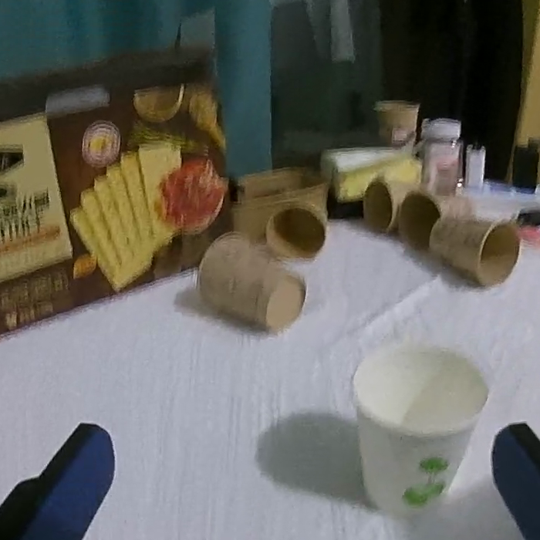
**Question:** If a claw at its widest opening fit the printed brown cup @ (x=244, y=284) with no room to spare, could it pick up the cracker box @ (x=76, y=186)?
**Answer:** No.

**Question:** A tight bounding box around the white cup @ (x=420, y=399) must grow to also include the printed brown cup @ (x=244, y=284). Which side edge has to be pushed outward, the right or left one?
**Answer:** Left.

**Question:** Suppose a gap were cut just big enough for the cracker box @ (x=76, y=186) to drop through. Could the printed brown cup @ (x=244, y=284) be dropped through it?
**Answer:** Yes.

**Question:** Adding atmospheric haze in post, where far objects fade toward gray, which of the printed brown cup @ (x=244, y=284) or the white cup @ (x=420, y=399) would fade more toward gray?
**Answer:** The printed brown cup.

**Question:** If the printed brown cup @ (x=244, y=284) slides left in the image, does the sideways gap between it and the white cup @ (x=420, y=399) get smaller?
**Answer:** No.

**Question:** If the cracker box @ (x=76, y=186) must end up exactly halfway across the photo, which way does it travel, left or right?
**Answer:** Right.

